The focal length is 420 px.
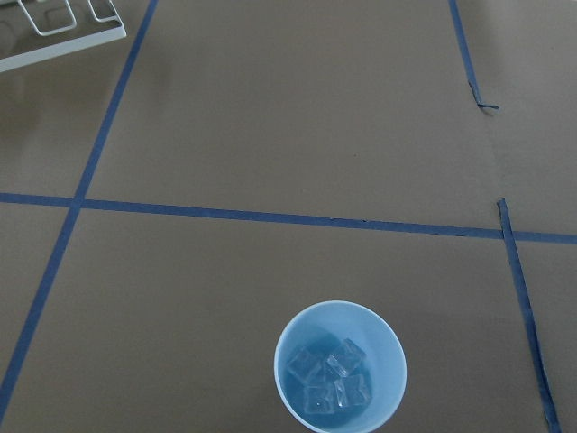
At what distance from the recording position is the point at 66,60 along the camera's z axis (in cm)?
47.5

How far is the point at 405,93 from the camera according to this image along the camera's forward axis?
47.9 centimetres

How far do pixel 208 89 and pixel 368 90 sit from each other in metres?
0.18

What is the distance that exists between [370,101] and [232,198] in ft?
0.65

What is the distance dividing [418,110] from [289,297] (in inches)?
10.31

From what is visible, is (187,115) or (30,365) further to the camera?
(187,115)

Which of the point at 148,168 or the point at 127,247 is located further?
the point at 148,168

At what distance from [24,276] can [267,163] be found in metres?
0.23

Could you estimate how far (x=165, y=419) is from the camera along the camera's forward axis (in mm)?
300

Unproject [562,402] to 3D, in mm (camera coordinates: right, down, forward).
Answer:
(210, 141, 320)

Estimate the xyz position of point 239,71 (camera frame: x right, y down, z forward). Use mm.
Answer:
(-57, -169, 482)

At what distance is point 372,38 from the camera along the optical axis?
1.720 ft

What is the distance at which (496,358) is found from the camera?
1.097 feet

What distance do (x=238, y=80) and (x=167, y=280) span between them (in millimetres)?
245

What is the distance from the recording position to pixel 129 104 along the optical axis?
447 millimetres

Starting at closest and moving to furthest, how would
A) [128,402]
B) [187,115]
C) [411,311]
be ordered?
[128,402] → [411,311] → [187,115]

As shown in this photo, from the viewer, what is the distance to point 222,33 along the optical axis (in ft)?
1.68

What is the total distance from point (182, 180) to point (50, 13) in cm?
30.4

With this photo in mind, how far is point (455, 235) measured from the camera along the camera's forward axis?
389 mm

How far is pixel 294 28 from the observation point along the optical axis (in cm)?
52.6

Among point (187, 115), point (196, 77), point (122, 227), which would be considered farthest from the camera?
point (196, 77)

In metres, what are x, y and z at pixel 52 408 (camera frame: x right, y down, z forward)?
(-0.170, 0.136, 0.300)
